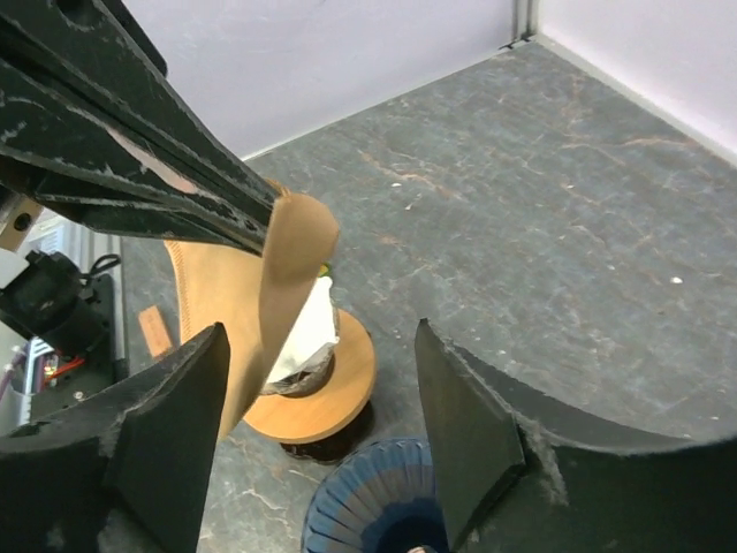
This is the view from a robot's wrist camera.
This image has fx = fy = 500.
Q1. Please report the distance between the lens and the surface at (537, 516). Use centimetres. Roughly is fine.
A1. Estimated at 7 centimetres.

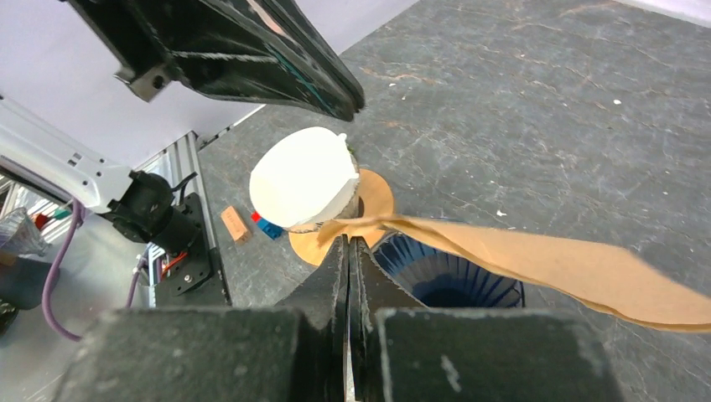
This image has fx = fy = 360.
Q2. Please report the distance between the lens and the surface at (154, 26). Use centimetres. Roughly is fine.
A2. Estimated at 15 centimetres.

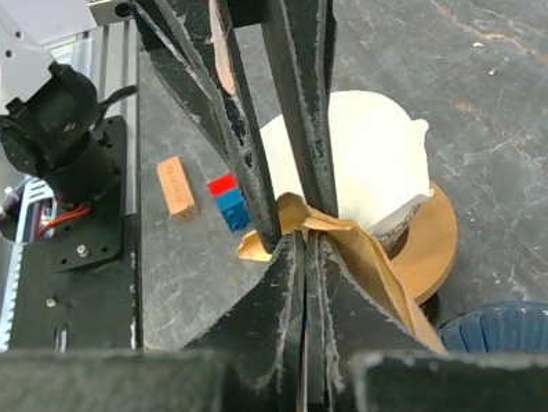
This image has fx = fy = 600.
Q3. Please report the distance between the lens and the surface at (416, 148). Use centimetres. Roughly is fine.
A3. Estimated at 32 centimetres.

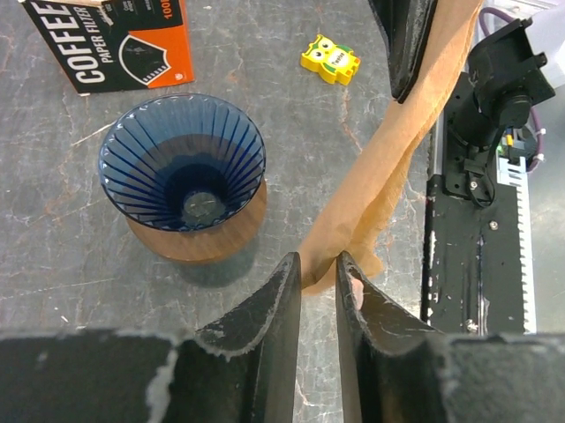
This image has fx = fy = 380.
Q4. Please report the distance between the lens and the surface at (78, 175). Use centimetres. Roughly is fine.
A4. Estimated at 43 centimetres.

